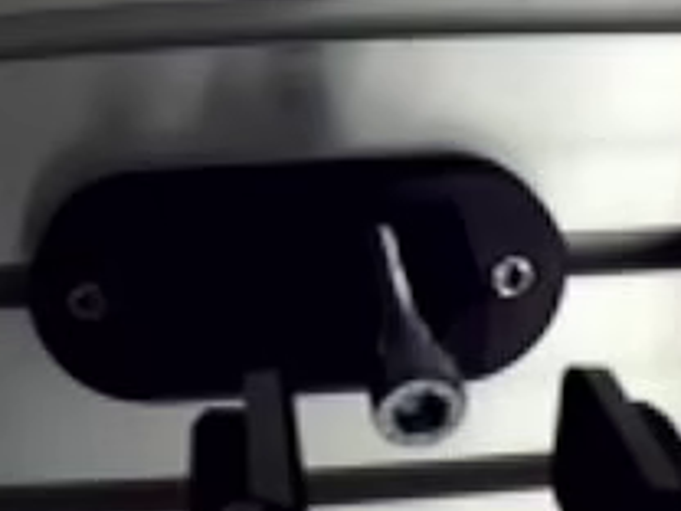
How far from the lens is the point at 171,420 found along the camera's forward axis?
258 millimetres

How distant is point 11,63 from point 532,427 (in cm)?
13.2

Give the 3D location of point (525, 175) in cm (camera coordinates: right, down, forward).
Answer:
(3.7, -1.6, 24.9)

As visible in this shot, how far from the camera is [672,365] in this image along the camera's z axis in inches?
10.53

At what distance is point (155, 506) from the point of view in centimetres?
26.8

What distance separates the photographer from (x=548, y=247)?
24.4 centimetres

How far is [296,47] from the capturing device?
235mm

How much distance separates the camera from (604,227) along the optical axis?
0.255 metres

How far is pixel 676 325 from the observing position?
26.4cm

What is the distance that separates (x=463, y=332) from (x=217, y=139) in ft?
0.196

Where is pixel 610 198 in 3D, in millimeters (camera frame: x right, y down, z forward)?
(55, -12, 252)

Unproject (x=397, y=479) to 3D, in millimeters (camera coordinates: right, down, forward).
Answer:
(13, 49, 274)

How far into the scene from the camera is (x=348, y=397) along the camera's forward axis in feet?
0.859

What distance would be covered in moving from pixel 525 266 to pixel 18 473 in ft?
0.374

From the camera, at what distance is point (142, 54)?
0.762 feet

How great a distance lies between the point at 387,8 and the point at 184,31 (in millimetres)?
39
